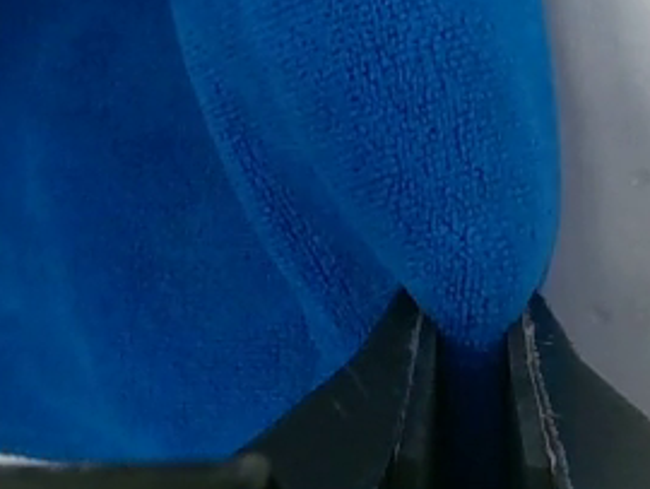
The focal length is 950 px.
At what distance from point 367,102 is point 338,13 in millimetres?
13

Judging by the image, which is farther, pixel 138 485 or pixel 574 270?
pixel 574 270

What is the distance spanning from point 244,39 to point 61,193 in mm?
72

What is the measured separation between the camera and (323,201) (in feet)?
0.49

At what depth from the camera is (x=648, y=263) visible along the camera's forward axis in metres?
0.15

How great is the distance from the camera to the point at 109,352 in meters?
0.20

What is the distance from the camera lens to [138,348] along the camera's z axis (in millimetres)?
196

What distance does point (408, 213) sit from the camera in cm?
13.3

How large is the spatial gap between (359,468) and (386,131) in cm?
6.4

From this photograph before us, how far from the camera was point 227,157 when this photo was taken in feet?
0.52

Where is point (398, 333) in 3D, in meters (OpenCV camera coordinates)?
(0.009, 0.011, 0.120)

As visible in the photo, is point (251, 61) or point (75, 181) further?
point (75, 181)

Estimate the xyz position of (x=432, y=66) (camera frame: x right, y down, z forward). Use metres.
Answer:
(0.015, -0.025, 0.132)

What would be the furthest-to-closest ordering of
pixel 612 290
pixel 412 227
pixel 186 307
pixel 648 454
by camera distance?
pixel 186 307 > pixel 612 290 > pixel 412 227 > pixel 648 454

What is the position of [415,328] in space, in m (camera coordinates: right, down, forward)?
(0.012, 0.011, 0.121)

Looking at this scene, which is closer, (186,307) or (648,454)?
(648,454)

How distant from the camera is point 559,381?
0.10 meters

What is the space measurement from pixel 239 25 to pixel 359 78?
2.3cm

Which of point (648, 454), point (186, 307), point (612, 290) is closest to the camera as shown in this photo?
point (648, 454)

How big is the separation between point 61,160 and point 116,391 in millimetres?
48

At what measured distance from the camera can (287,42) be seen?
5.42 inches

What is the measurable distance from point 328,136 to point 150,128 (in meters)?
0.06

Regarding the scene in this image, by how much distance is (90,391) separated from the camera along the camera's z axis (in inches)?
8.07
